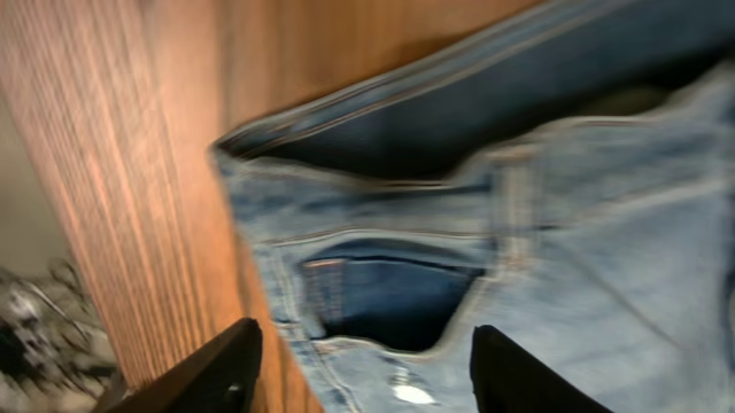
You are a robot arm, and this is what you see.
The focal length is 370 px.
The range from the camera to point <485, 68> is 13 cm.
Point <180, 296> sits 16 cm from the camera.
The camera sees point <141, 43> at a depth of 12 cm.
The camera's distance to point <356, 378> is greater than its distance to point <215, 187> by 4 cm.
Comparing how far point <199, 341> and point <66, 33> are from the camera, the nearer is point <66, 33>.
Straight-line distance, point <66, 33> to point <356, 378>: 17 cm.
